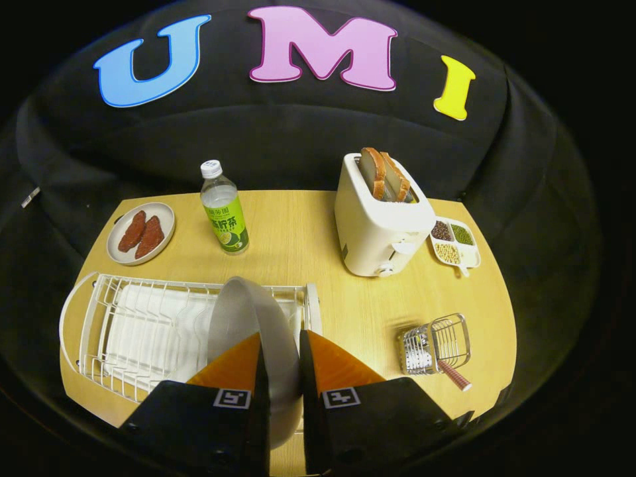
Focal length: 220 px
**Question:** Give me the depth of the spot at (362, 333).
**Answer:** about 0.329 m

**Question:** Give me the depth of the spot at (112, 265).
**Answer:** about 0.330 m

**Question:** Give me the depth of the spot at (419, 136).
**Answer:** about 0.522 m

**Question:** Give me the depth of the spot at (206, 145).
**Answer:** about 0.435 m

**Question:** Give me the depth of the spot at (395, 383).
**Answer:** about 0.068 m

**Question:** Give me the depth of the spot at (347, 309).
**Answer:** about 0.357 m

